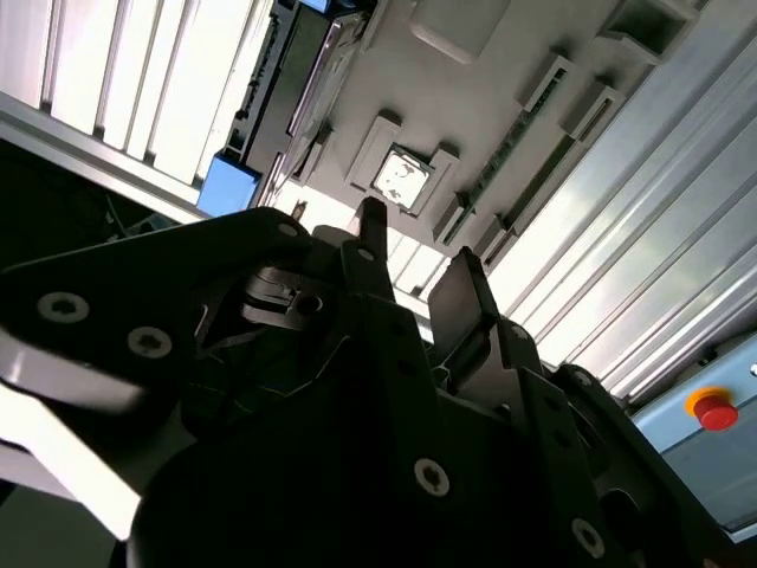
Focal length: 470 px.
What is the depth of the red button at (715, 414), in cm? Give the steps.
True size ≈ 2.9 cm
Endpoints: (715, 395), (715, 430)
Size in the image = 430 − 395 = 35 px
Depth = focal length × true size / size in the image = 470 × 2.9 / 35 = 38.9 cm
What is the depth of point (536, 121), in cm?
31.8
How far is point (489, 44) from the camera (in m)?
0.296
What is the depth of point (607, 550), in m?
0.068
